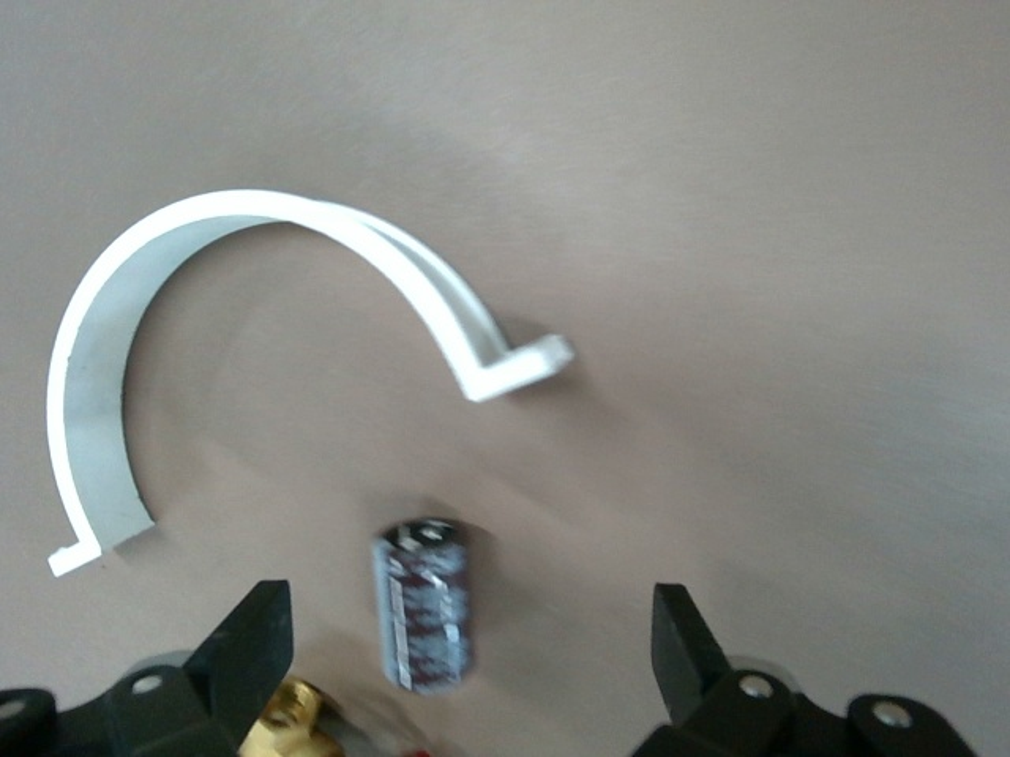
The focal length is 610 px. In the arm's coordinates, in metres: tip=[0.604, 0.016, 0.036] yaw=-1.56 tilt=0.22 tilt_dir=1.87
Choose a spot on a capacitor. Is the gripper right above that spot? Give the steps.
Capacitor: at (425, 609)
Where the gripper would land: (504, 552)
Gap right in the image ≈ -0.019 m
Gap up in the image ≈ -0.010 m
Image right, in the arm's axes = (cos(yaw), sin(yaw)) = (cos(-1.56), sin(-1.56)) = (0.011, -1.000)
Image up, in the arm's axes = (-sin(yaw), cos(yaw)) = (1.000, 0.011)
Move = gap right * image right + gap up * image up = -0.019 * (0.011, -1.000) + (-0.010) * (1.000, 0.011) = (-0.010, 0.019) m
Goal = tip + move = (0.604, 0.016) + (-0.010, 0.019) = (0.594, 0.035) m
Length of the move = sqrt((-0.010)^2 + 0.019^2) = 0.021 m
Lined up (within 0.02 m)? 0.021 >= 0.02, so no
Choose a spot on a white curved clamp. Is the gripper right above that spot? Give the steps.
White curved clamp: at (100, 366)
Where the gripper would land: (504, 552)
Gap right in the image ≈ -0.141 m
Gap up in the image ≈ 0.064 m
Image right, in the arm's axes = (cos(yaw), sin(yaw)) = (cos(-1.56), sin(-1.56)) = (0.011, -1.000)
Image up, in the arm's axes = (-sin(yaw), cos(yaw)) = (1.000, 0.011)
Move = gap right * image right + gap up * image up = -0.141 * (0.011, -1.000) + 0.064 * (1.000, 0.011) = (0.062, 0.142) m
Goal = tip + move = (0.604, 0.016) + (0.062, 0.142) = (0.666, 0.158) m
Length of the move = sqrt(0.062^2 + 0.142^2) = 0.155 m
Lined up (within 0.02 m)? 0.155 >= 0.02, so no
